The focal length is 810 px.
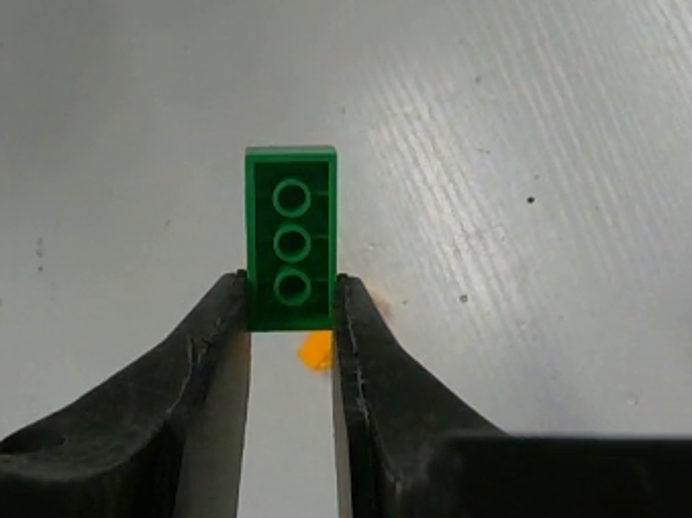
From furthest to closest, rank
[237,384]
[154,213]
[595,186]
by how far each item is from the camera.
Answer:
[154,213], [595,186], [237,384]

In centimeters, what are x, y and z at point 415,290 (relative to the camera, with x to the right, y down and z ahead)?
(2.5, 1.1, 29.4)

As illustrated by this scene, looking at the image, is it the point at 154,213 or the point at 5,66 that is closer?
the point at 154,213

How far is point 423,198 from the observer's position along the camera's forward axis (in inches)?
11.56

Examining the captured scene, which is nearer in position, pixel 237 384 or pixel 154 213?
pixel 237 384

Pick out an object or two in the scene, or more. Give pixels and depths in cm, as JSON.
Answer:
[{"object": "green brick", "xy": [288, 237], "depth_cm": 14.2}]

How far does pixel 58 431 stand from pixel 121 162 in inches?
12.12

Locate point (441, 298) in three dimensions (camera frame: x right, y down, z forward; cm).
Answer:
(3.4, 1.4, 28.9)

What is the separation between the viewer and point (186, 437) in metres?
0.078

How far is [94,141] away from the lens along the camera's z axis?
0.379 metres

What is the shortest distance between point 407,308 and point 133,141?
15.8 cm

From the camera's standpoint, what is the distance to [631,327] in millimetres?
257

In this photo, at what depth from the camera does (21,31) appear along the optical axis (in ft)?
1.349

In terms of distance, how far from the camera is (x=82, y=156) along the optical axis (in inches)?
15.07

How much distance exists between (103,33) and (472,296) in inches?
8.90

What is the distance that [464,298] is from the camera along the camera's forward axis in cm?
28.6

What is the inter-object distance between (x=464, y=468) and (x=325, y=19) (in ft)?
0.991

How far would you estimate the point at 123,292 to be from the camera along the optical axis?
0.365 meters
